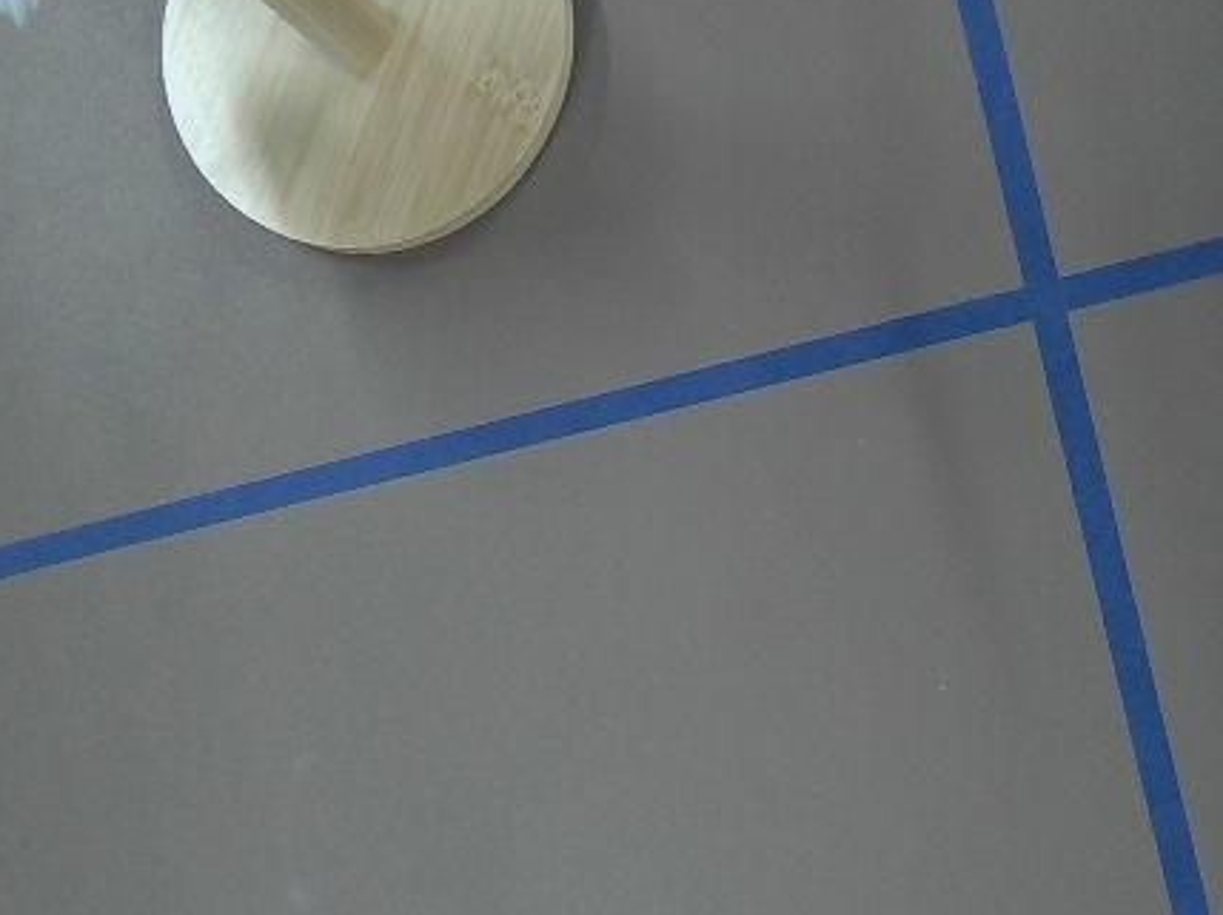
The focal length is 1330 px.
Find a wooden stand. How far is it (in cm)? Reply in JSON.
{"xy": [366, 32], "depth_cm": 38.2}
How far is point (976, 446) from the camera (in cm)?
38.5
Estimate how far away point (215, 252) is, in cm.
41.6
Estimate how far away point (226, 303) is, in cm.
41.6
